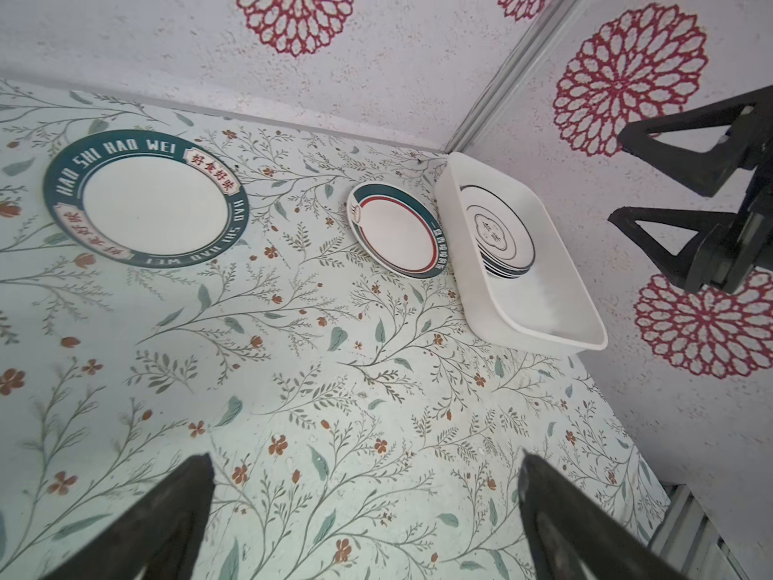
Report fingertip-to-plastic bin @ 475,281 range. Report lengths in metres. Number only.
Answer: 0.406
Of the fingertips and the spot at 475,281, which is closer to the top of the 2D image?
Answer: the spot at 475,281
